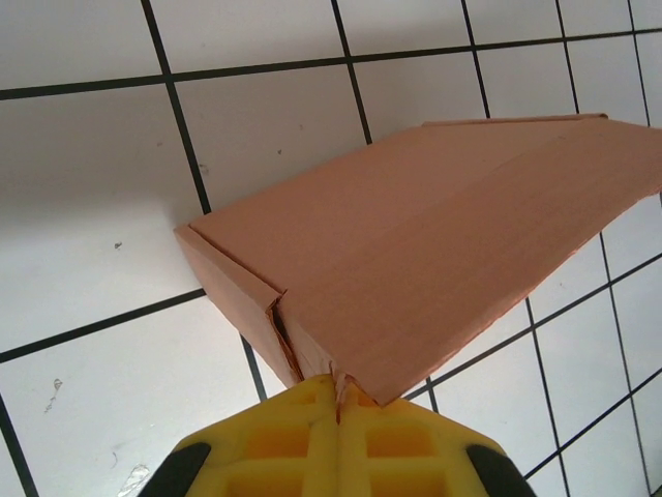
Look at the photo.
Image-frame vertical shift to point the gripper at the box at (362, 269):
up
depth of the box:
110 mm
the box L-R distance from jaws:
7 mm to the right
